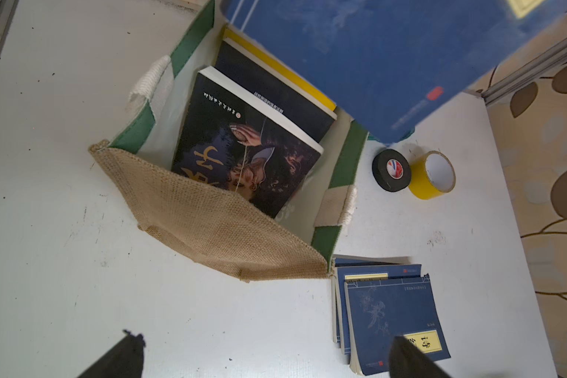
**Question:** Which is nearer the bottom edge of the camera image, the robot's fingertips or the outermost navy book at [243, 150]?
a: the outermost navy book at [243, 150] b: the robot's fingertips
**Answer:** b

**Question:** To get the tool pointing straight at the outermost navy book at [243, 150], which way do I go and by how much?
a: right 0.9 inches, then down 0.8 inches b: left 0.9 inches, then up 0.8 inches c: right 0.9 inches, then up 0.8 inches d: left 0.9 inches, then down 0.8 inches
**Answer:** b

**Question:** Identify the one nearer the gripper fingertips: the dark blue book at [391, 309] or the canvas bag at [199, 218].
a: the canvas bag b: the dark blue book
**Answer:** a

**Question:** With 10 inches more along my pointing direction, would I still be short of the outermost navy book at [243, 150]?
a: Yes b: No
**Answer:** b

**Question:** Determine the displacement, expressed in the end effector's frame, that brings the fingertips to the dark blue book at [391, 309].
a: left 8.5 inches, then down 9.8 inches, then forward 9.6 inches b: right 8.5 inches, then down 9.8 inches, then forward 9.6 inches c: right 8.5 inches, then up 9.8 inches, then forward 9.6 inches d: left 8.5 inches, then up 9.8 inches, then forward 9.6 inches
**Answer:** b

